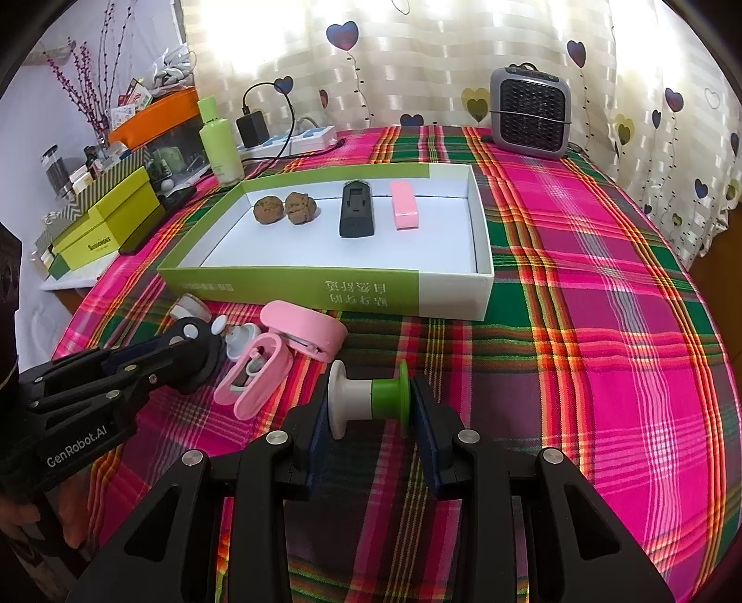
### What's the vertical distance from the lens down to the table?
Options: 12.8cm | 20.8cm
12.8cm

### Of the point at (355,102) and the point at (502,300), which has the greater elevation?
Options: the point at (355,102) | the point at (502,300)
the point at (355,102)

